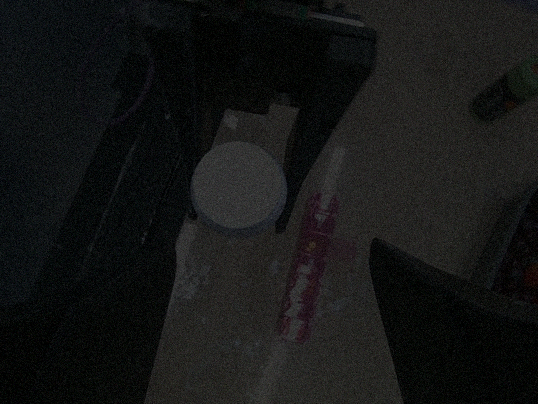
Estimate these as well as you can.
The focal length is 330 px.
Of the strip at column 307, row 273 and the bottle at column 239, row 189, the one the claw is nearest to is the bottle.
